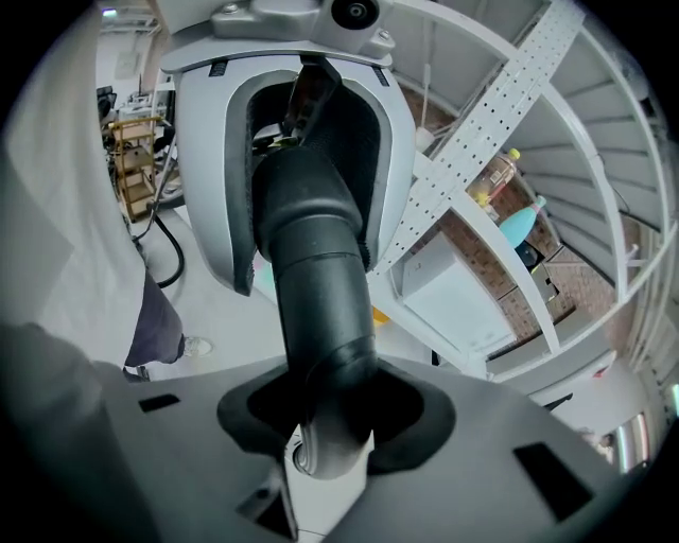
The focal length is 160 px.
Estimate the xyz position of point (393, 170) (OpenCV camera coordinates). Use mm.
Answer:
(27, -53, 70)

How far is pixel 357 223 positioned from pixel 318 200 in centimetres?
2.4

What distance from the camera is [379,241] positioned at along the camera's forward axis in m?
0.08

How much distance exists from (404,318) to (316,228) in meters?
0.62

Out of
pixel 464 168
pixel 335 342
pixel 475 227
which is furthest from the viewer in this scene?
pixel 475 227

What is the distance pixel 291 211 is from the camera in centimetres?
7.1

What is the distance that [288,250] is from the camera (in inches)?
2.85

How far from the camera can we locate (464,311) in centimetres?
48.2

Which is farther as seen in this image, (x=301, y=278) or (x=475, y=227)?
(x=475, y=227)

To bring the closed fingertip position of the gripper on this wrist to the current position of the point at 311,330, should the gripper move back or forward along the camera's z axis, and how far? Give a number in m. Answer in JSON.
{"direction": "back", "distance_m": 0.037}

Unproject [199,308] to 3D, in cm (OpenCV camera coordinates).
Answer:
(-79.0, 18.4, 73.7)

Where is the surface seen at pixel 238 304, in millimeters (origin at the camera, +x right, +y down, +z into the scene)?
(-597, 173, 856)

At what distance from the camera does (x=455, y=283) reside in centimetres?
44.3

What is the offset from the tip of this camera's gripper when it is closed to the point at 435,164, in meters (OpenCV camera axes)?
(0.244, -0.325, 0.205)

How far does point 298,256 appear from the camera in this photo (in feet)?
0.23

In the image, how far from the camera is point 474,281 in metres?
0.41

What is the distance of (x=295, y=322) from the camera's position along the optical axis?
0.235 feet

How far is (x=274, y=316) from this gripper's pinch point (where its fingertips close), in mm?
916

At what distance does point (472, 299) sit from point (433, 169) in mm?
425

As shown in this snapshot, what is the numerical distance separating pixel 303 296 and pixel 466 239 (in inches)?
46.68

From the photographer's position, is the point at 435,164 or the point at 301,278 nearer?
the point at 301,278

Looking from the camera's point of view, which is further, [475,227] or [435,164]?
[475,227]

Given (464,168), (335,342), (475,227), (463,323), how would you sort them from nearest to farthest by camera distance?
(335,342) < (464,168) < (475,227) < (463,323)

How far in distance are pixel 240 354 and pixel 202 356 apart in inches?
8.22

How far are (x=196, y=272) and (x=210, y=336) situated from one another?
0.44 m

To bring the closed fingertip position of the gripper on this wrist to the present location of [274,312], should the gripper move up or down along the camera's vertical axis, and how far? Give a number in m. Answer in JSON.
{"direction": "down", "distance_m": 0.171}

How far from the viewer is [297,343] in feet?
0.23
